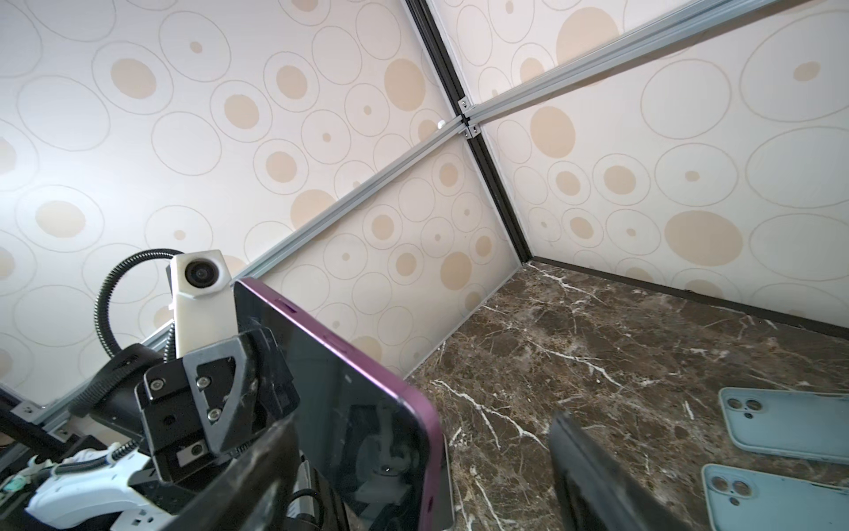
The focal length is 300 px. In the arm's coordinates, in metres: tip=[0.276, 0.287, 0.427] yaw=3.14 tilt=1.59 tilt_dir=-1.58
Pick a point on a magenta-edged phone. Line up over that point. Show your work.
Magenta-edged phone: at (367, 423)
Spot straight below the gripper: (421, 432)
Offset right in the image ≈ -0.022 m
Offset up in the image ≈ 0.011 m
Image right, in the arm's axes = (cos(yaw), sin(yaw)) = (cos(3.14), sin(3.14)) = (-1.000, 0.002)
Image up, in the arm's axes = (-sin(yaw), cos(yaw)) = (-0.002, -1.000)
Move = offset right × image right + offset up × image up = -0.022 × (-1.000, 0.002) + 0.011 × (-0.002, -1.000) = (0.022, -0.011) m
Target = tip + move = (0.276, 0.287) + (0.022, -0.011) = (0.298, 0.276) m
Distance to move = √(0.022² + (-0.011)²) = 0.025 m
Already lined up (within 0.02 m)? 0.025 ≥ 0.02, so no
